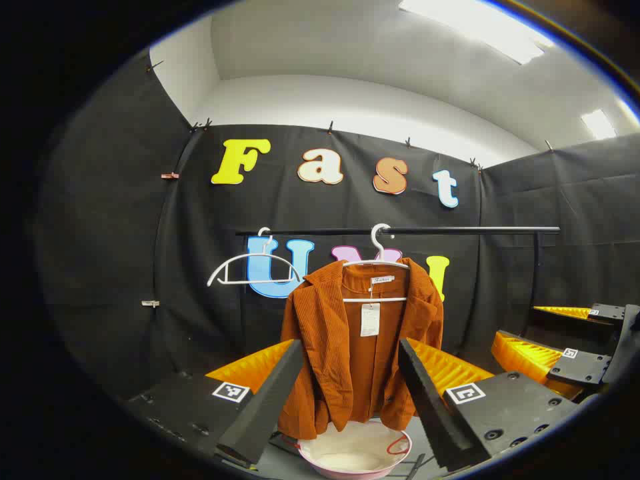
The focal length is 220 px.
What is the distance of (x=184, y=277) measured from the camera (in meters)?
0.93

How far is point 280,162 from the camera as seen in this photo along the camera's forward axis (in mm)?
1044

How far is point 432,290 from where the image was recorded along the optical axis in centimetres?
44.6

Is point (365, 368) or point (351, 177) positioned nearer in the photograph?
point (365, 368)

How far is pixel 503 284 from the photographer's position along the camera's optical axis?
0.82 meters

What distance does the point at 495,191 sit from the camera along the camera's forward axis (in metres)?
0.83

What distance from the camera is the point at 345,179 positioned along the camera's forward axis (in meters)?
1.07

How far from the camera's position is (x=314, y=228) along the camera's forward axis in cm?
101.3

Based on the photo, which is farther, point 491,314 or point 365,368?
point 491,314

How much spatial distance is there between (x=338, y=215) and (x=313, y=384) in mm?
836

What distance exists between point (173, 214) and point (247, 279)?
1.940ft

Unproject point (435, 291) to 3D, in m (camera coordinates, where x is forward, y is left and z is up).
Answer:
(0.462, -0.284, -0.148)

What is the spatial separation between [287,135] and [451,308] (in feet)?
4.79

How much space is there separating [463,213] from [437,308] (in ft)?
2.80

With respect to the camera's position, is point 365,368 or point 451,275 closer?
point 365,368

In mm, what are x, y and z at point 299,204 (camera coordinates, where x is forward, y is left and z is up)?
(1022, 102, 196)

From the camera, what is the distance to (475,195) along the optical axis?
0.97 m

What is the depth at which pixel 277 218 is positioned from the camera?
3.288 feet

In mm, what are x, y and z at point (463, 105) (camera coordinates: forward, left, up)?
(1367, -1352, 1585)

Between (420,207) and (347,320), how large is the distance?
2.852 ft

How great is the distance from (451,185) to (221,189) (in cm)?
128.6
